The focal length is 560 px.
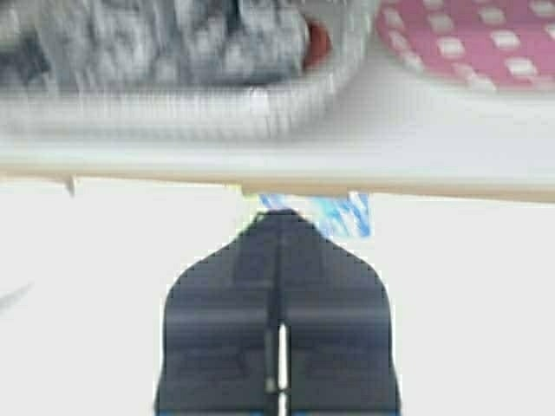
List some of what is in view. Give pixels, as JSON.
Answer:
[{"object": "pink checked plate", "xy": [467, 39]}]

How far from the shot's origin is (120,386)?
0.557m

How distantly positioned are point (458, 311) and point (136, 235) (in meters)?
0.394

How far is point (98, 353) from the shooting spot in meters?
0.585

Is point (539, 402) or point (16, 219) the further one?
point (16, 219)

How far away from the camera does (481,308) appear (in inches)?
22.68

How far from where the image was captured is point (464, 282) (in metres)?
0.600

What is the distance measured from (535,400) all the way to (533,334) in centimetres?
6.8

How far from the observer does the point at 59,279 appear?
2.168 feet

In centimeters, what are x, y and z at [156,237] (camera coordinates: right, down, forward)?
(-17.9, 5.6, 69.1)

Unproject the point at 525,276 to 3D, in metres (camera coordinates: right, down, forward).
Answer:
(0.242, 0.090, 0.596)

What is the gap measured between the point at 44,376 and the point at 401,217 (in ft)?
1.400

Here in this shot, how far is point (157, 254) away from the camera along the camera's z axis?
67.2 cm

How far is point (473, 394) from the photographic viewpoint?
516 millimetres

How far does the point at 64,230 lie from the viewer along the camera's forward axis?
28.34 inches

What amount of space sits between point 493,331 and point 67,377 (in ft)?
1.430
